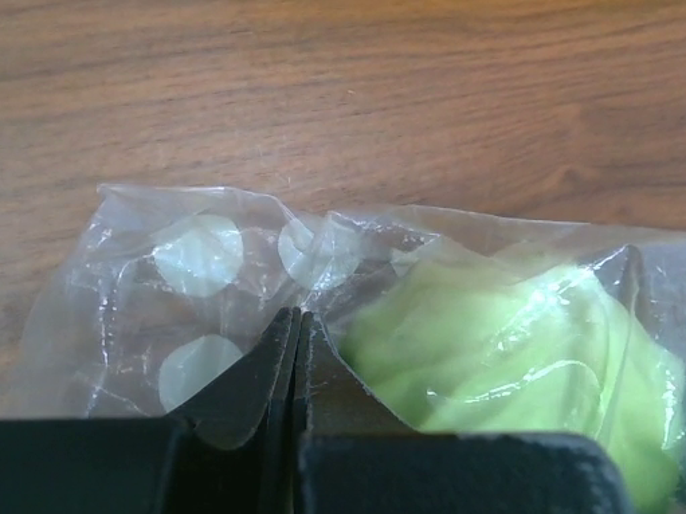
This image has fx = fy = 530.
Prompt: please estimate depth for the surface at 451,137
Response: 20.3 centimeters

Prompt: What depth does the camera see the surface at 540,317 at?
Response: 18.1 centimeters

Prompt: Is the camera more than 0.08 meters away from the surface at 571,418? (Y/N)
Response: Y

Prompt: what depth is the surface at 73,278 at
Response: 15.2 centimeters

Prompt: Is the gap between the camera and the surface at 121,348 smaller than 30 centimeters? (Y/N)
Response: Y

